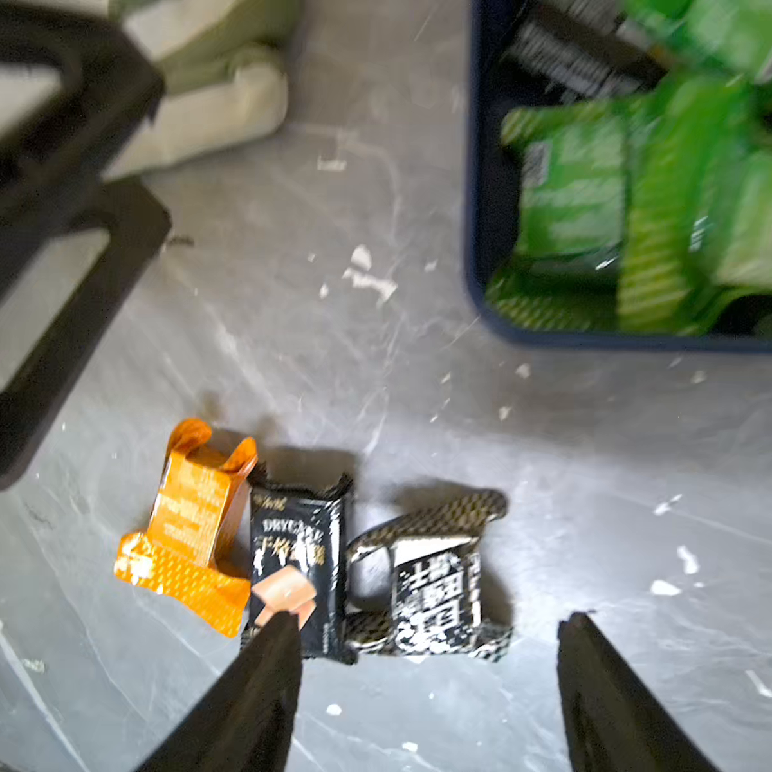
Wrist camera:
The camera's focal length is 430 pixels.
I need to know whether the orange packet near <166, 556> is less than 10 inches from the hand's fingertips.
yes

Checking: how far is the black packet near <300, 518> from my camera right now in inches? Roughly is fine.
about 7 inches

Gripper needs to go left or right to reach the black packet near <300, 518>?
left

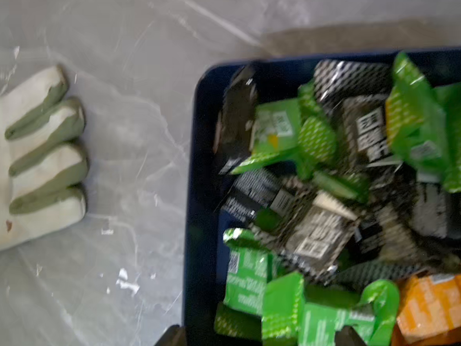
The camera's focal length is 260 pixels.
I need to know whether the orange cookie packet near <442, 315> is less than 2 inches from the hand's fingertips.
no

